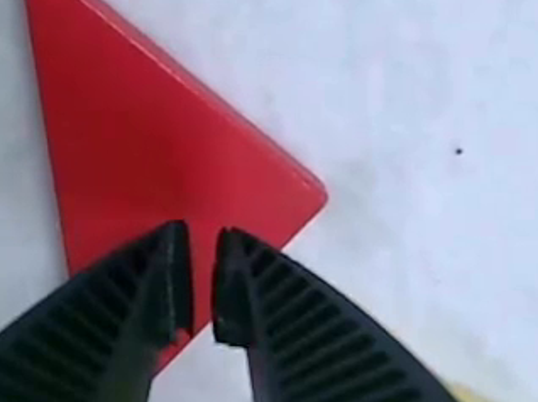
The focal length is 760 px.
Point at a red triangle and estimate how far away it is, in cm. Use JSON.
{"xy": [148, 147], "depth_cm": 13.4}
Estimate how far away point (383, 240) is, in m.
0.148
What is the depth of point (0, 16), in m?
0.136
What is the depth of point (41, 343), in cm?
9.9
